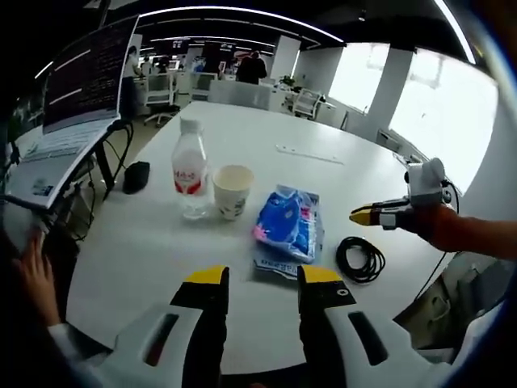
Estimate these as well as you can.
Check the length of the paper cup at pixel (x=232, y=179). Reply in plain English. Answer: Around 3.6 inches, longest side.
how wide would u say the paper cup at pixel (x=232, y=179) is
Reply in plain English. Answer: That'd be about 2.1 inches.
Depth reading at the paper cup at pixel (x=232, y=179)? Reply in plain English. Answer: Looks like 11.2 inches.
